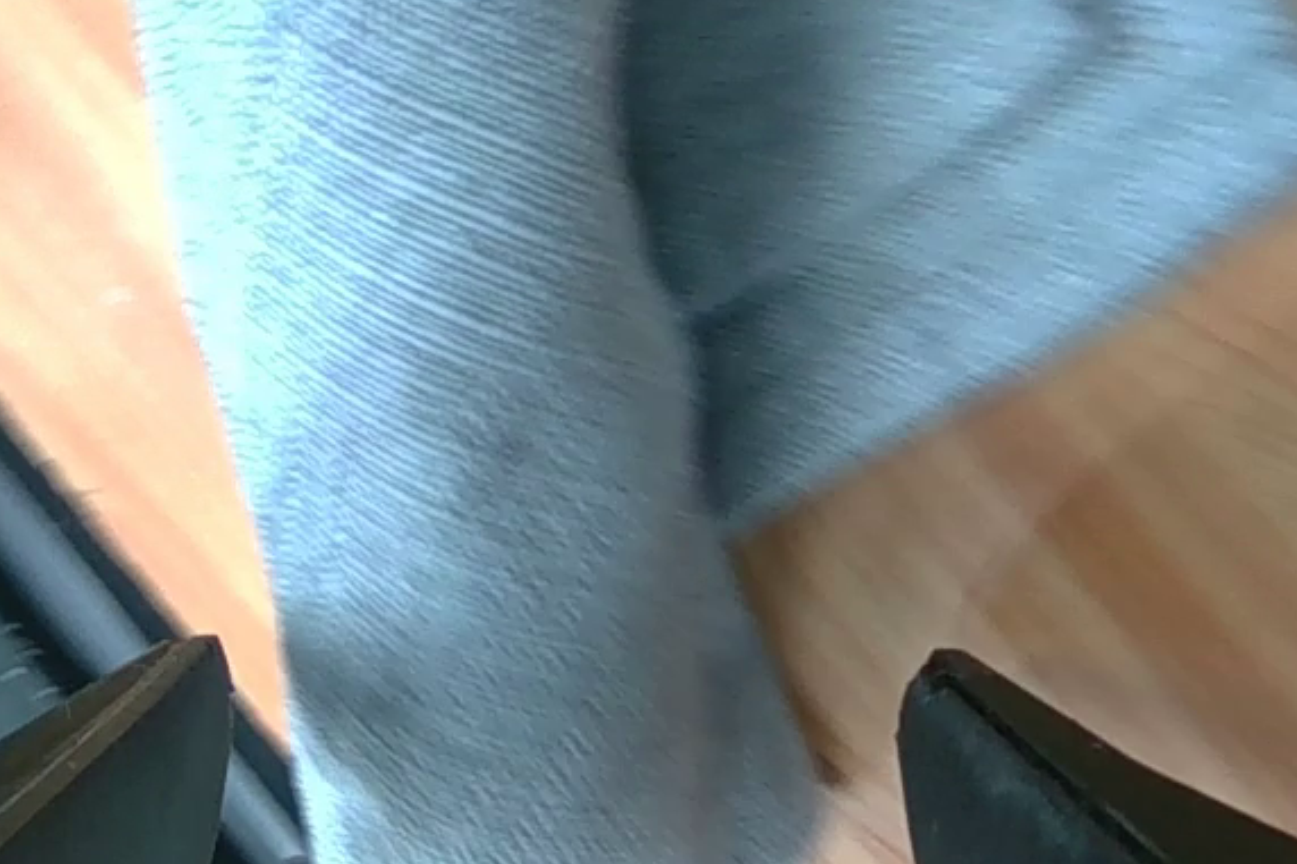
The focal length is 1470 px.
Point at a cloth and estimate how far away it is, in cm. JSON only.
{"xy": [726, 48], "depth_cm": 14.5}
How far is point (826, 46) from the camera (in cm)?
14.0
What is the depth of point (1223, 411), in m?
0.134
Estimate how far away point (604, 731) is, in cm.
14.0
